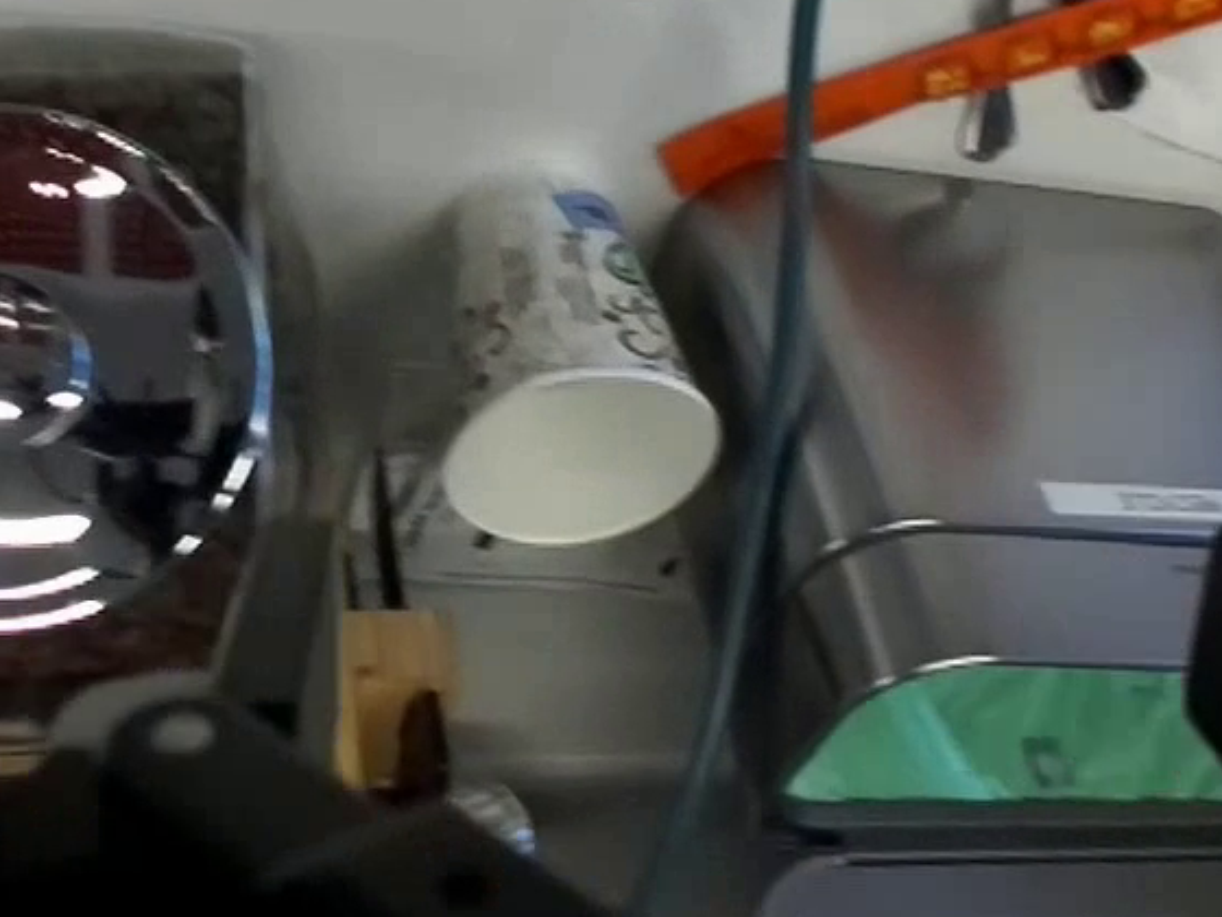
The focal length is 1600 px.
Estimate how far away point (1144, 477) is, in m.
0.498
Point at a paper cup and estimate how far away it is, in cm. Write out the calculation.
Position in the image: (588, 433)
Endpoints: (575, 542), (593, 195)
Size in pixels = sqrt((593 - 575)^2 + (542 - 195)^2) = 347 px
Actual size: about 11.5 cm
Distance = focal length * actual size / size in pixels = 1600 * 11.5 / 347 = 53.0 cm
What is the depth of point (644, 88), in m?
0.508
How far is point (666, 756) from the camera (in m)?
0.700
